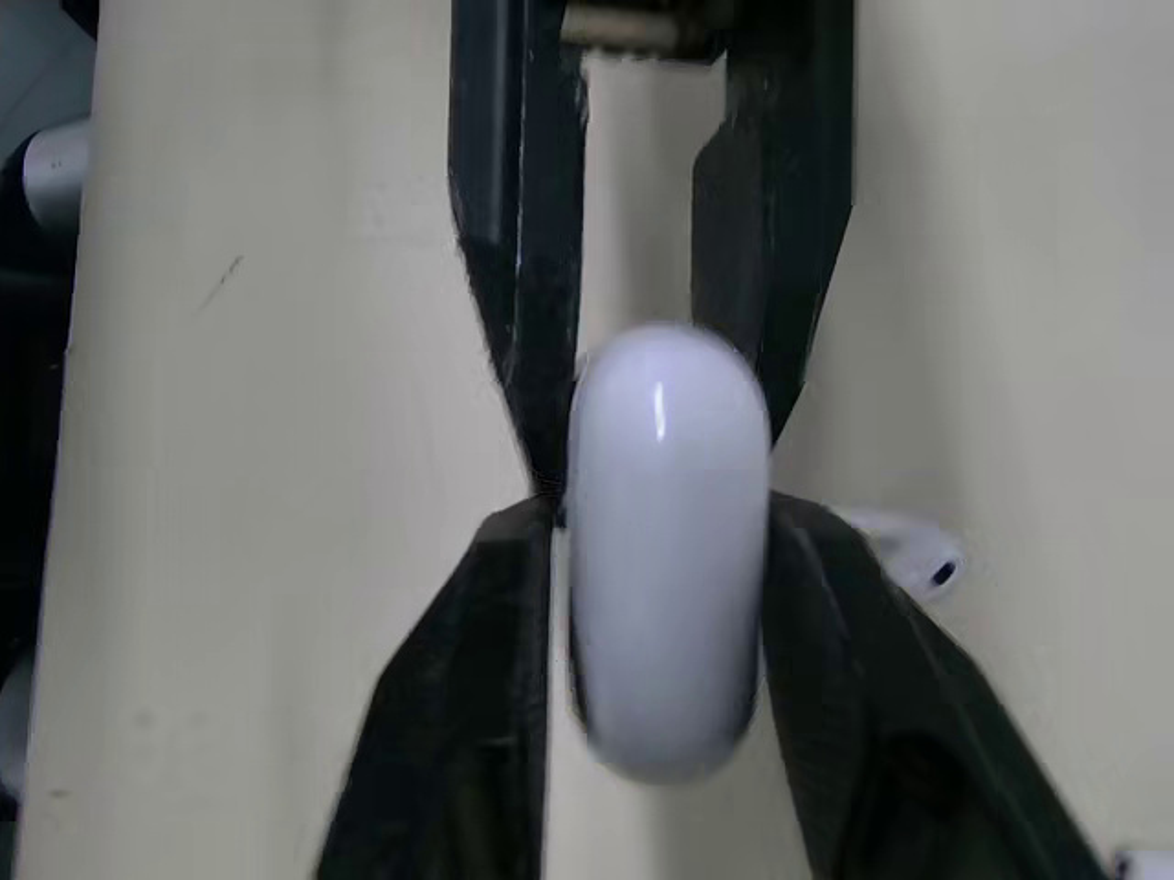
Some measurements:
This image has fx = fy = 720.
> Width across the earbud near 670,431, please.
20 mm.
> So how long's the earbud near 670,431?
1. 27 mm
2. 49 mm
2.
